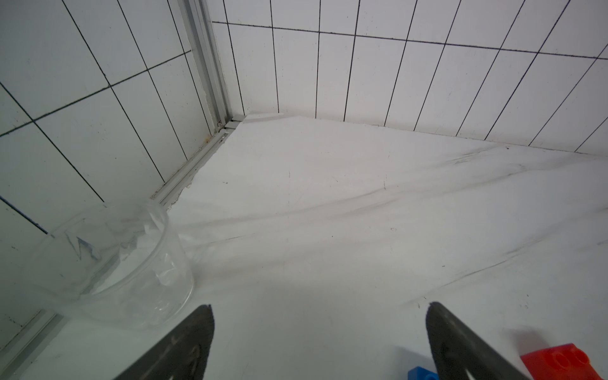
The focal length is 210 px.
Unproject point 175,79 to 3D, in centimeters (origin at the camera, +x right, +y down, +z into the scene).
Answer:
(-21.4, -16.0, 32.7)

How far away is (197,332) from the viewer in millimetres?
79

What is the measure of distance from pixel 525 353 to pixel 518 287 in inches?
2.17

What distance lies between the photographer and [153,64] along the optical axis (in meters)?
0.29

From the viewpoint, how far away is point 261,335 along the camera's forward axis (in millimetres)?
162

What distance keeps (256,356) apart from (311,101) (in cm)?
36.6

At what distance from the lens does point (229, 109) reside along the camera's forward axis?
0.44m

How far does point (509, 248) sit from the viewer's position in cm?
22.5

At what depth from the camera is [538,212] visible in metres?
0.26

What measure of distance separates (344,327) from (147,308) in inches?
5.66

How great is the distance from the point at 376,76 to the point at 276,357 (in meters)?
0.38

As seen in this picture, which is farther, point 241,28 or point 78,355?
point 241,28

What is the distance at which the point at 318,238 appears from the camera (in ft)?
0.73

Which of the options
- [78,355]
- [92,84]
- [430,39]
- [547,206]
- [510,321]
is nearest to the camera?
[78,355]

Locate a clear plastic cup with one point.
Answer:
[115, 263]

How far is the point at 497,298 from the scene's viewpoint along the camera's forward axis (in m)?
0.19

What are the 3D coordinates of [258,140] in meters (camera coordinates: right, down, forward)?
(-0.090, -0.076, 0.345)

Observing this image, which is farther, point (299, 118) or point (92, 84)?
point (299, 118)
